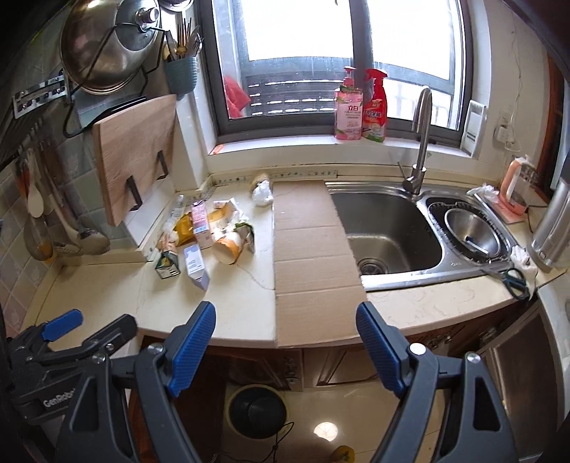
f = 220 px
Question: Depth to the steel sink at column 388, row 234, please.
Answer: 72 cm

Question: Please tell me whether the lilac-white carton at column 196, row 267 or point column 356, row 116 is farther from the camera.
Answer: Point column 356, row 116

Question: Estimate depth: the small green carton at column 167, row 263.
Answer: 43 cm

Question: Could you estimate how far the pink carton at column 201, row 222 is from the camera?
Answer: 49 cm

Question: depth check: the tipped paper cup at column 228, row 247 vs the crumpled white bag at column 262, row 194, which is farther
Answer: The crumpled white bag

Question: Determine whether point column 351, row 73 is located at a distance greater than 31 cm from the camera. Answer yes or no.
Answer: Yes

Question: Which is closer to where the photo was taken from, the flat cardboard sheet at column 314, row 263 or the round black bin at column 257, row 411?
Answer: The flat cardboard sheet

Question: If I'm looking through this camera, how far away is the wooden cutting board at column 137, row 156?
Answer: 36 cm

